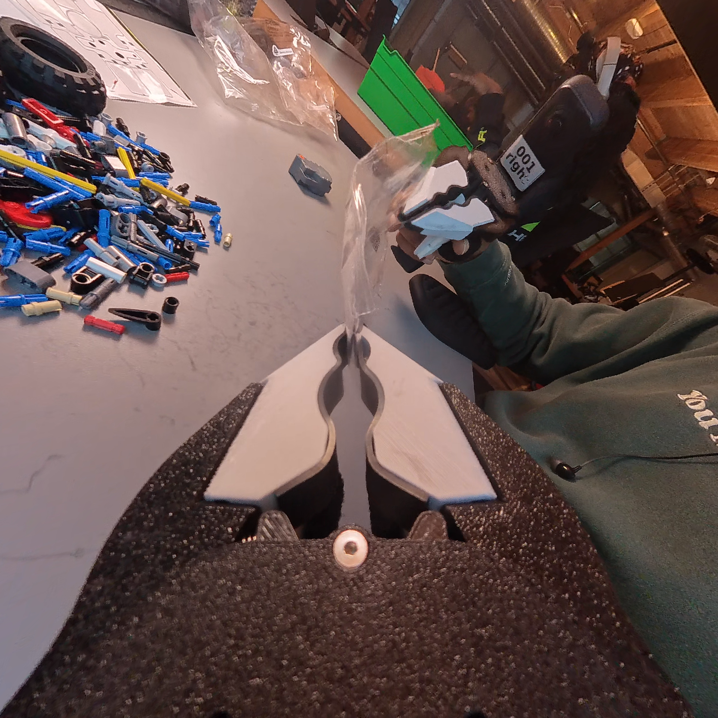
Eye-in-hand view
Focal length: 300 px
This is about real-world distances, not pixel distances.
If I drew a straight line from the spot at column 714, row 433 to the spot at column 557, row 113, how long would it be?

0.281 m

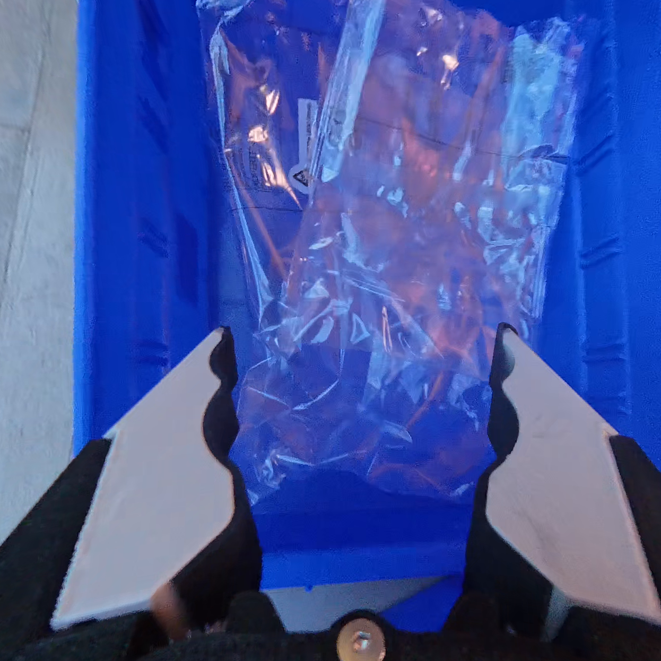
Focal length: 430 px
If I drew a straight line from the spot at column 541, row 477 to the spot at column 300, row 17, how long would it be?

0.246 m

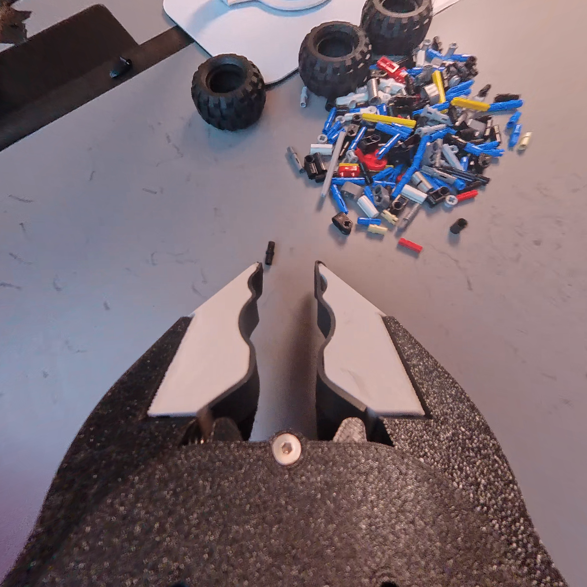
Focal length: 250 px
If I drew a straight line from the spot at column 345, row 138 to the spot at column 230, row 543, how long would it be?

0.221 m

